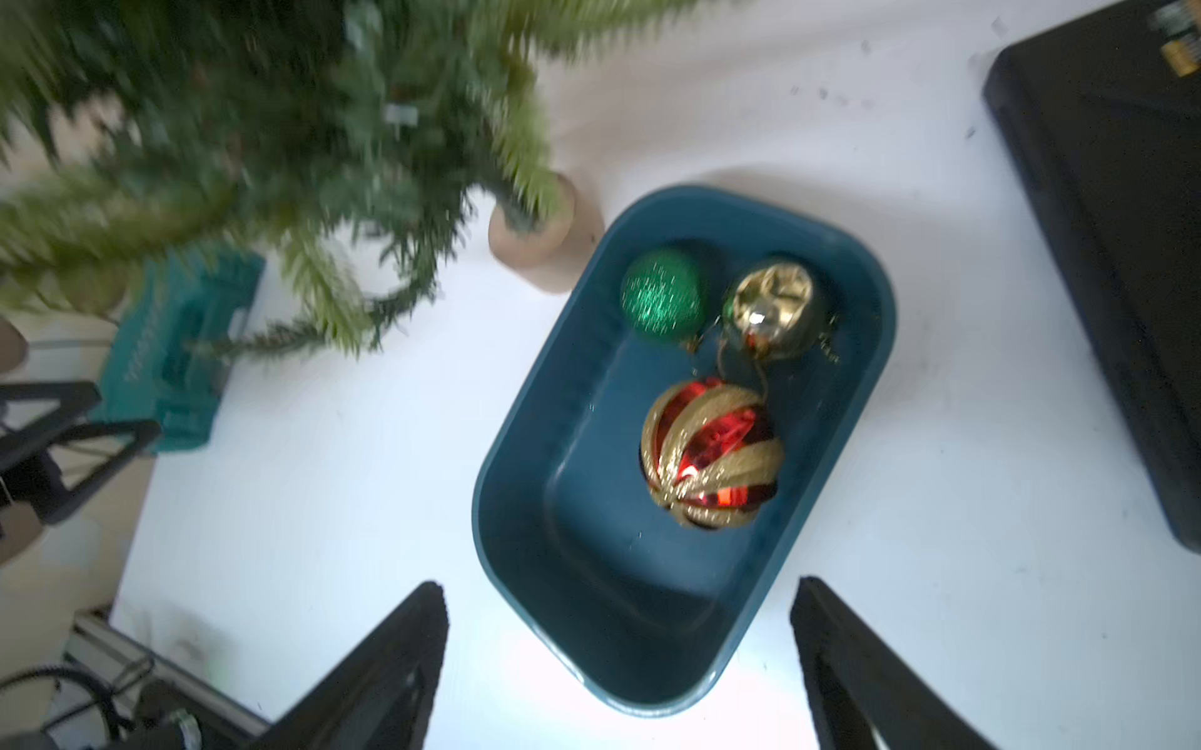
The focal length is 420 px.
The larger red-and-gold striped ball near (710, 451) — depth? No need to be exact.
Roughly 0.21 metres from the viewpoint.
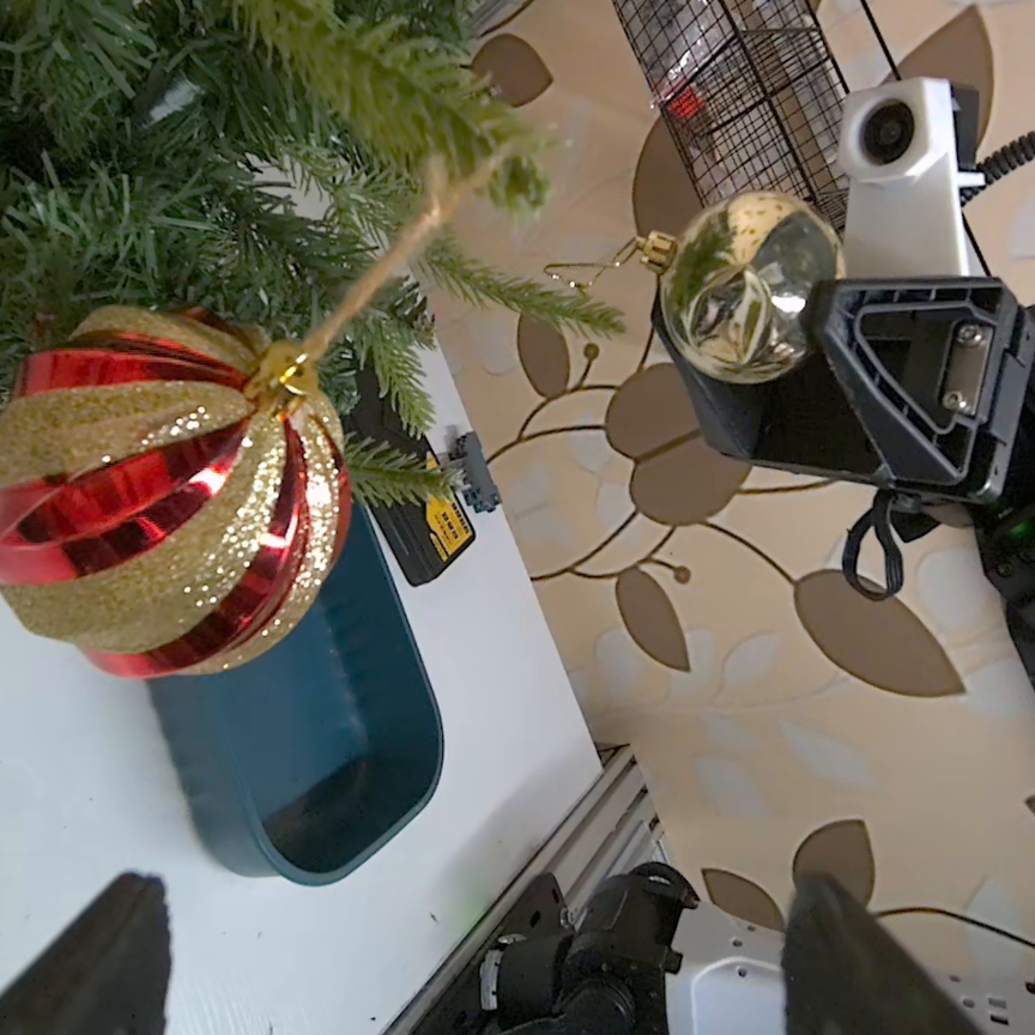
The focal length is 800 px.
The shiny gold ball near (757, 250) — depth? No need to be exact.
Roughly 0.26 metres from the viewpoint.
